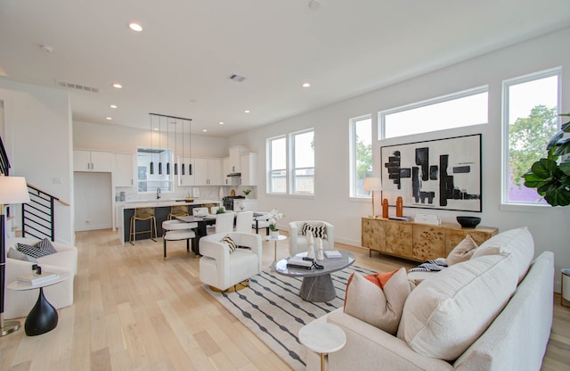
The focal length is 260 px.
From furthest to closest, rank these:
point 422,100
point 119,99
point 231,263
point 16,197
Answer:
point 119,99 > point 422,100 > point 231,263 > point 16,197

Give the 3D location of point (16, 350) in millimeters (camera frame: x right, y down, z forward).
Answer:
(-2285, 1406, 2195)

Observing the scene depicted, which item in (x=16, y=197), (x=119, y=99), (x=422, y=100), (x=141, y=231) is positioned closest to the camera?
(x=16, y=197)

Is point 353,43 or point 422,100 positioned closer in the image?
point 353,43

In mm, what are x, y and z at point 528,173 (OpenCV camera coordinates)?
(2672, -132, 2830)

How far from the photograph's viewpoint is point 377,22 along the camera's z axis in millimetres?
2867

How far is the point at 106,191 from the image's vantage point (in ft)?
25.5

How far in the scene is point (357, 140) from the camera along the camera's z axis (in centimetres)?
547

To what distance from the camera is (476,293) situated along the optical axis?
4.08ft

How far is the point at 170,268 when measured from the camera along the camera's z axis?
4.22 metres

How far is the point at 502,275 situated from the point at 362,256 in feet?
11.1

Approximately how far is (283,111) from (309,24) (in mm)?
3566

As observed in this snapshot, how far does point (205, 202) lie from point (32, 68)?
4.19 metres

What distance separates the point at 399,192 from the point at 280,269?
2.92 metres

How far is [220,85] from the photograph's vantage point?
462cm

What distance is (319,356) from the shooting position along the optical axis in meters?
1.57

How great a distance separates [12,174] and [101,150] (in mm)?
2929

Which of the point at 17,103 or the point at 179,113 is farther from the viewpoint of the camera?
the point at 179,113

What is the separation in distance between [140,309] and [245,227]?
2264mm

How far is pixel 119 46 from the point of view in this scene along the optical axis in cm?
327

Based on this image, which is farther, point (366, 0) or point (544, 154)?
point (544, 154)

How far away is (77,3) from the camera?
2482mm

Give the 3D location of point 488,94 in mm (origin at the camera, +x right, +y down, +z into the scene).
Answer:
(2858, -1282, 3623)
